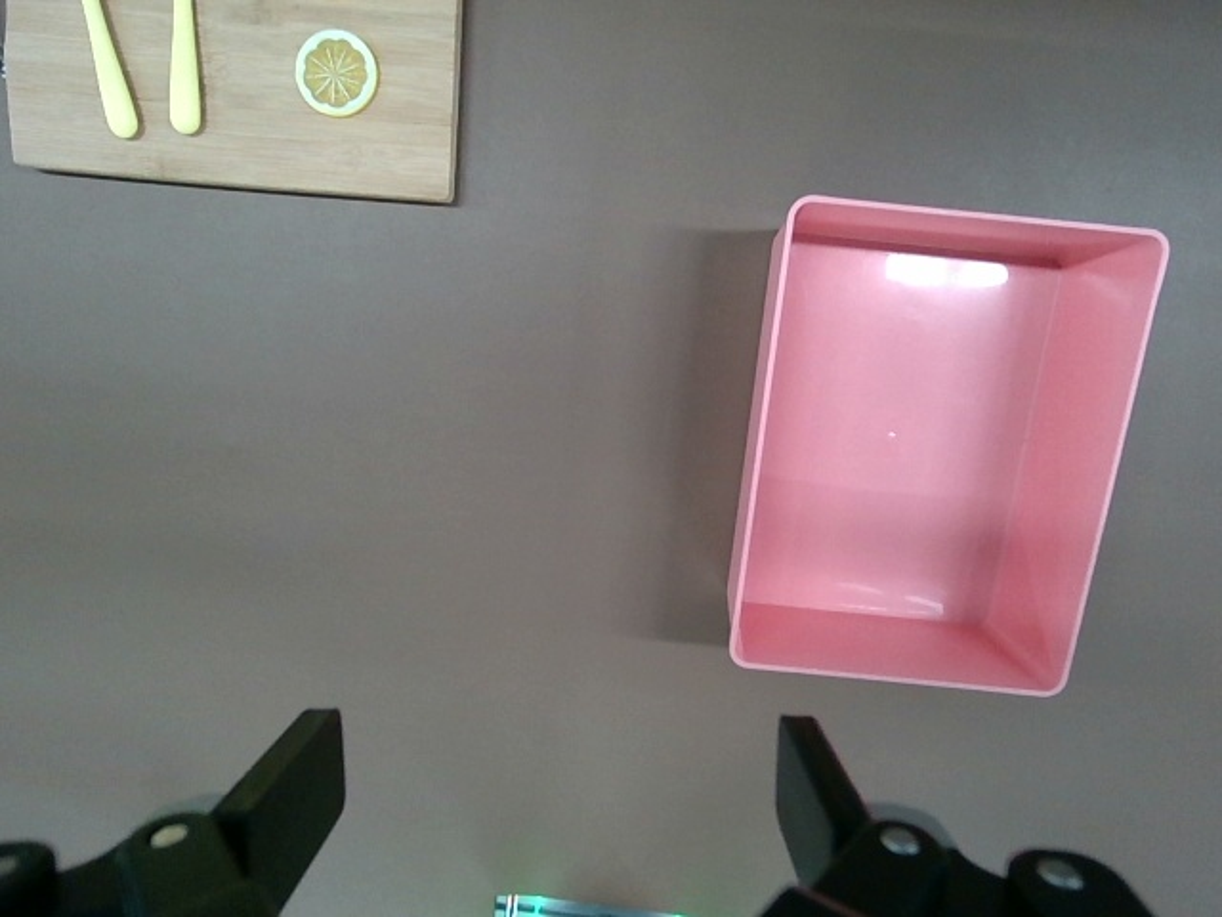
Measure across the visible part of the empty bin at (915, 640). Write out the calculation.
Physical size ≈ 24.3 cm
Edge pixels: (751, 423), (1116, 471)
Apparent size = √((1116 - 751)² + (471 - 423)²) = 368 px
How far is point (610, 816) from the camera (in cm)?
65.8
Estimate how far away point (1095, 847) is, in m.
0.65
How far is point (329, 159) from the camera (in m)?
0.55
